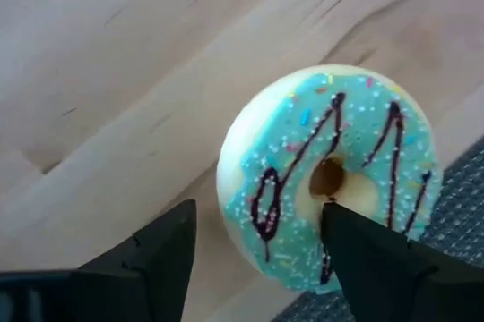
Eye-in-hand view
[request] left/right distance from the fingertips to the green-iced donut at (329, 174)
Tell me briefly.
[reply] Around 2.6 cm to the right.
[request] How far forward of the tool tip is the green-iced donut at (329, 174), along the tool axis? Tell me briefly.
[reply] It's 1.0 cm.
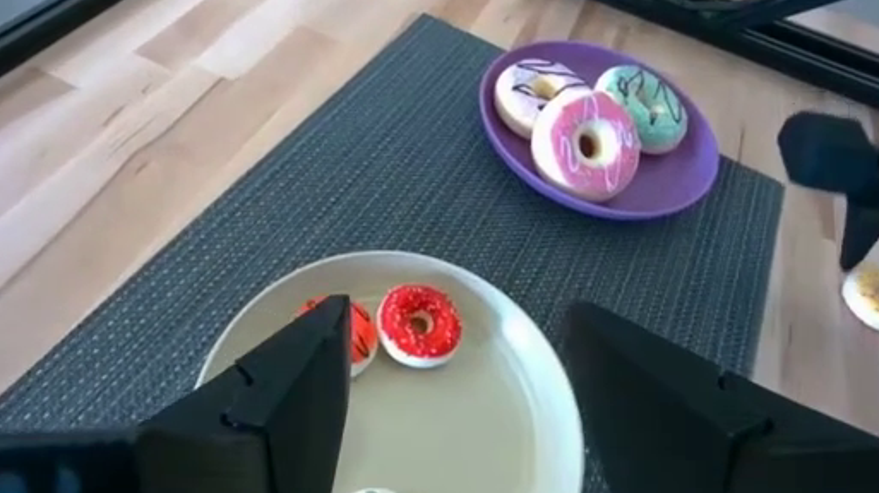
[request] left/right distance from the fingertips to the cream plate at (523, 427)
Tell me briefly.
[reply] Around 5.1 cm to the right.
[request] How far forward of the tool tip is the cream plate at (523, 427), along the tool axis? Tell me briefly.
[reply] It's 16.4 cm.
